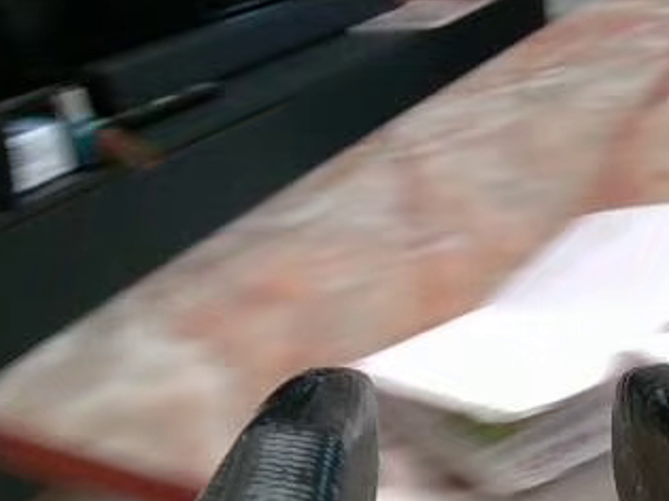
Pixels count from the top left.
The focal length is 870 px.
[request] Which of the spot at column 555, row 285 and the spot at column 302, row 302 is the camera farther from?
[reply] The spot at column 302, row 302
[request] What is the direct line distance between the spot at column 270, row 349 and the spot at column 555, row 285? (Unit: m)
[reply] 0.105 m
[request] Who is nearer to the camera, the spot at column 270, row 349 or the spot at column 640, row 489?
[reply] The spot at column 640, row 489
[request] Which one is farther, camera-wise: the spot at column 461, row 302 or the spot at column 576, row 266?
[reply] The spot at column 461, row 302
